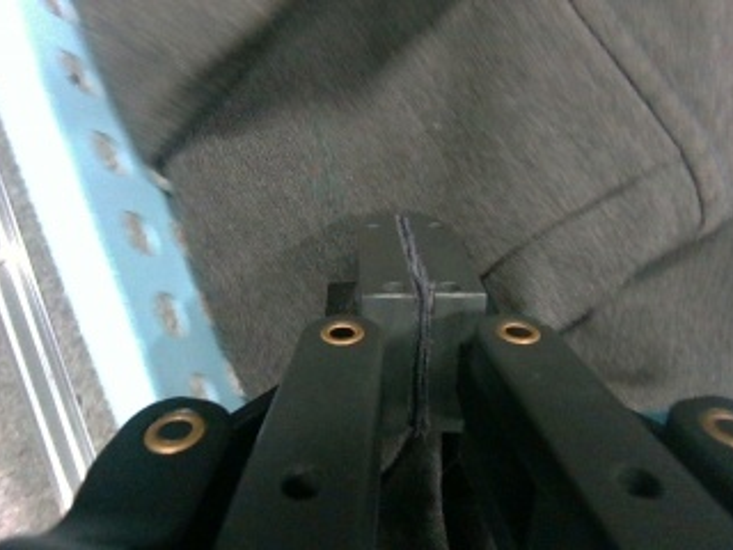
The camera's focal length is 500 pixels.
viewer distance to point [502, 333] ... 0.080 m
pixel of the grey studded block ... not visible
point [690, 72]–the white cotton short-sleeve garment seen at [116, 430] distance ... no white cotton short-sleeve garment visible
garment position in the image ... [566, 173]
